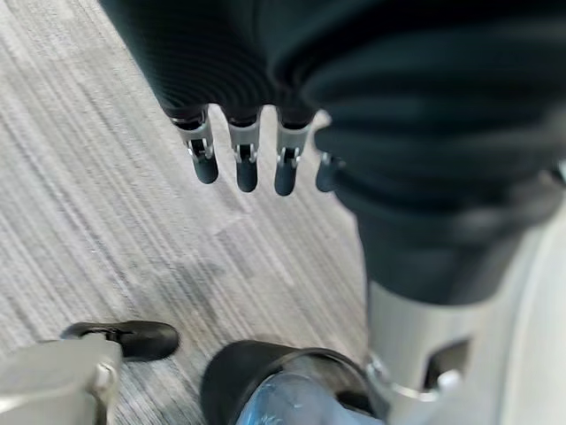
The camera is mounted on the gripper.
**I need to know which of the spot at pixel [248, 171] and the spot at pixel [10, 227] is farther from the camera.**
the spot at pixel [10, 227]

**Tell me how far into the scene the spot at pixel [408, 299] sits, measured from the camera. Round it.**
7 centimetres

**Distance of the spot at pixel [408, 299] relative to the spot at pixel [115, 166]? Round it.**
54 centimetres

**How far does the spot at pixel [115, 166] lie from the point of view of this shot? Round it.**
48 centimetres

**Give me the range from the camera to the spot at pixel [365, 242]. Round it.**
7 centimetres

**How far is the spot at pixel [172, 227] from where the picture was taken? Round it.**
50 centimetres

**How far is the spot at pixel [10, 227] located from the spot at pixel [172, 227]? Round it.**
23 centimetres

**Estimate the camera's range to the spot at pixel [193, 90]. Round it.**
7 centimetres

